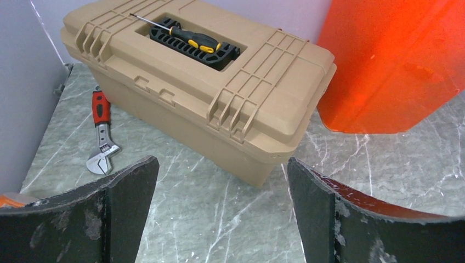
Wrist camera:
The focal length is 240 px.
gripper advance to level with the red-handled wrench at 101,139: 0.216 m
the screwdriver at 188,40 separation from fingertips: 0.287 m
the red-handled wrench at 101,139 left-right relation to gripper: Left
